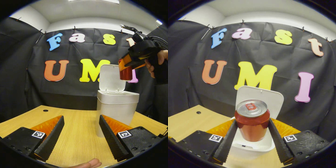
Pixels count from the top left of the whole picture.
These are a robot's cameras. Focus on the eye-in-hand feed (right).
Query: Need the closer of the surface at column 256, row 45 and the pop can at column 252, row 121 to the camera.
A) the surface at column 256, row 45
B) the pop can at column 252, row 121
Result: B) the pop can at column 252, row 121
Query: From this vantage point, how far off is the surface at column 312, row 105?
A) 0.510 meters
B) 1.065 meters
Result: A) 0.510 meters
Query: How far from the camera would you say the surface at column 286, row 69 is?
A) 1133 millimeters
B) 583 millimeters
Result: B) 583 millimeters
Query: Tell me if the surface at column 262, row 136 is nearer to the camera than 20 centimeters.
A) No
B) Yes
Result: B) Yes
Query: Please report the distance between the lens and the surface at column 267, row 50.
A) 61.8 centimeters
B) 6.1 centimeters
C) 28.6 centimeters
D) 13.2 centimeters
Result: A) 61.8 centimeters
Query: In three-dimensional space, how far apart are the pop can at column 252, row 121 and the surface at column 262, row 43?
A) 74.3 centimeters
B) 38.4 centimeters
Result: A) 74.3 centimeters
